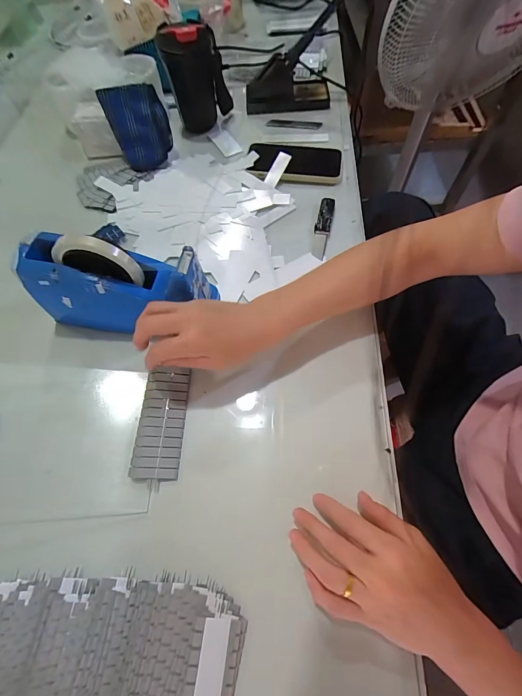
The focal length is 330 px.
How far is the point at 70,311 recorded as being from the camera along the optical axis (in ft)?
1.350

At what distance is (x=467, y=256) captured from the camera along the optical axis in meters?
0.337

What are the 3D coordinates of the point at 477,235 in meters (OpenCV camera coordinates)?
(0.214, -0.111, 0.326)

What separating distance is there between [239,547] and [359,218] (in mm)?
465

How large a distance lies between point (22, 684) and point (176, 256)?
0.466 metres

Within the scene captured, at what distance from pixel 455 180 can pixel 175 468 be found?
1.653 metres

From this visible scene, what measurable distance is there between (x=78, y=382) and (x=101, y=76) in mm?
538

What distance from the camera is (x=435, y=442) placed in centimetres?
48.6

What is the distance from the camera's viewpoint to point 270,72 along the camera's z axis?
63.6cm

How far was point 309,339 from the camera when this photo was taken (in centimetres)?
40.4

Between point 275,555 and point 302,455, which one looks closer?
point 275,555

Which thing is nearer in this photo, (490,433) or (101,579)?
(101,579)

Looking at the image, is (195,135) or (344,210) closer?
(344,210)

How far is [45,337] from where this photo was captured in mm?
440

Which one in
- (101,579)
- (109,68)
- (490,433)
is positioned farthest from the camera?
(109,68)

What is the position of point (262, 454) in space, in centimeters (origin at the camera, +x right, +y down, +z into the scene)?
(0.1, 11.6, 35.8)

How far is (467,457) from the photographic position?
0.391 meters

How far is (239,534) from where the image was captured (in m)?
0.325

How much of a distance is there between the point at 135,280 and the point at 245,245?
181 mm

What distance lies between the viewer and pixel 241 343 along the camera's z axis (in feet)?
1.081

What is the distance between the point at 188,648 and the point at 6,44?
124.1 cm

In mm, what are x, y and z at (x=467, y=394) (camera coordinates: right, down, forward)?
(305, 69, 487)

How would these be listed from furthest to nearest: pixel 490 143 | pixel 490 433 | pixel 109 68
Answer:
1. pixel 490 143
2. pixel 109 68
3. pixel 490 433
